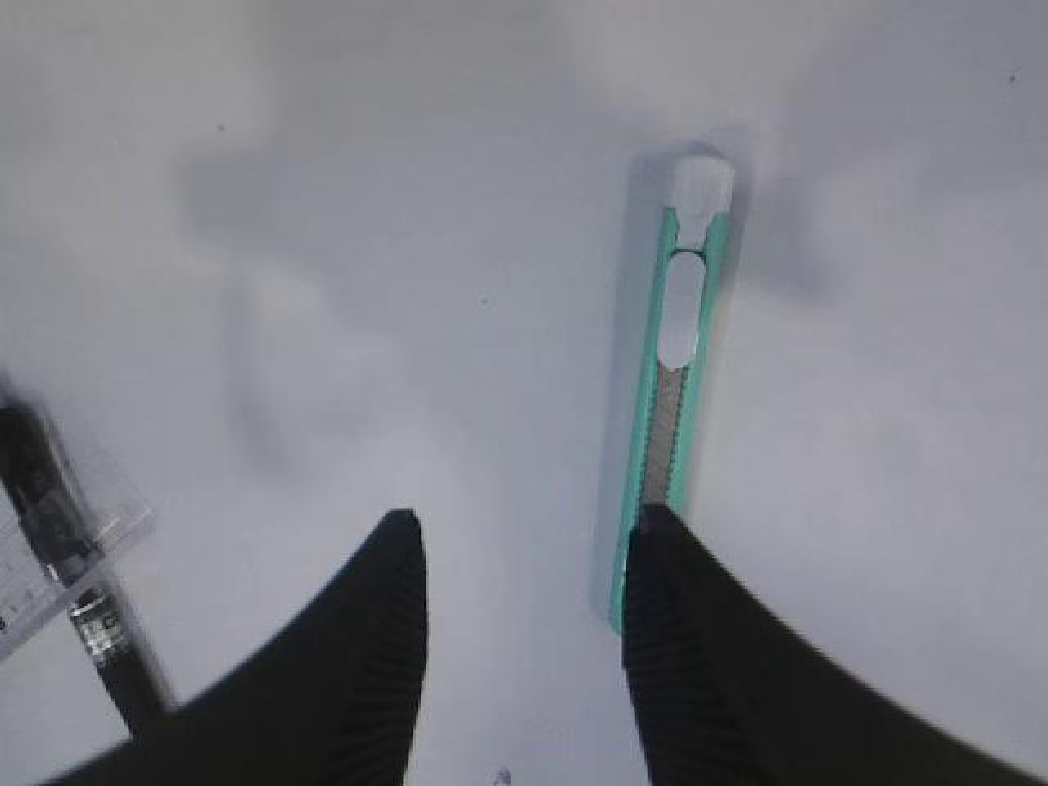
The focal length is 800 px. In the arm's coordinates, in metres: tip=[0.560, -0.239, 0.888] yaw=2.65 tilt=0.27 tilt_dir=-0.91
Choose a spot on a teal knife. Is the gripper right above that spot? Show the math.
Teal knife: pixel (675, 388)
Spot straight below the gripper: (600, 351)
Gap right in the image ≈ 0.019 m
Gap up in the image ≈ -0.006 m
Image right, in the arm's axes = (cos(yaw), sin(yaw)) = (cos(2.65), sin(2.65)) = (-0.882, 0.472)
Image up, in the arm's axes = (-sin(yaw), cos(yaw)) = (-0.472, -0.882)
Move = gap right × image right + gap up × image up = 0.019 × (-0.882, 0.472) + (-0.006) × (-0.472, -0.882) = (-0.014, 0.014) m
Goal = tip + move = (0.560, -0.239) + (-0.014, 0.014) = (0.546, -0.225) m
Distance to move = √((-0.014)² + 0.014²) = 0.01980 m
Lined up (within 0.02 m)? 0.01980 < 0.02, so yes
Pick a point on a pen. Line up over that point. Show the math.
Pen: pixel (66, 565)
Spot straight below the gripper: (600, 351)
Gap right in the image ≈ -0.159 m
Gap up in the image ≈ -0.074 m
Image right, in the arm's axes = (cos(yaw), sin(yaw)) = (cos(2.65), sin(2.65)) = (-0.882, 0.472)
Image up, in the arm's axes = (-sin(yaw), cos(yaw)) = (-0.472, -0.882)
Move = gap right × image right + gap up × image up = -0.159 × (-0.882, 0.472) + (-0.074) × (-0.472, -0.882) = (0.175, -0.010) m
Goal = tip + move = (0.560, -0.239) + (0.175, -0.010) = (0.735, -0.249) m
Distance to move = √(0.175² + (-0.010)²) = 0.175 m
Already lined up (within 0.02 m)? 0.175 ≥ 0.02, so no
